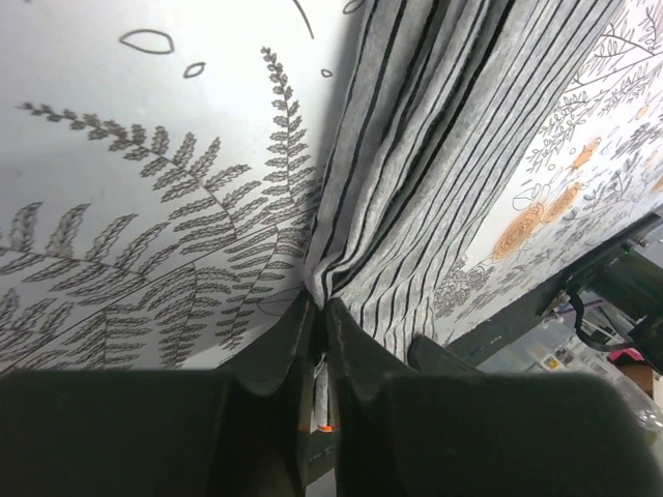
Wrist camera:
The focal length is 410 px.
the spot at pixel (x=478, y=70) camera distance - 11 cm.
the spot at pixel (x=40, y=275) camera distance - 8 cm.
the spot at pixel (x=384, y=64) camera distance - 10 cm.
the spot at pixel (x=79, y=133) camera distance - 7 cm.
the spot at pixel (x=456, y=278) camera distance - 23 cm.
